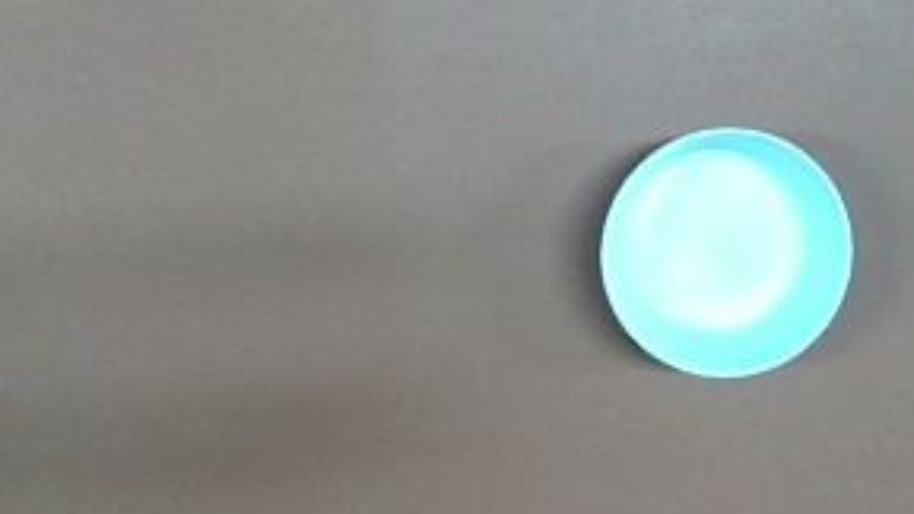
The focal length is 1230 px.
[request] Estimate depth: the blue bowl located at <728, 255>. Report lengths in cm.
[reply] Looks like 62 centimetres.
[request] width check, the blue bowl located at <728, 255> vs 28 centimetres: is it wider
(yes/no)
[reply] No.
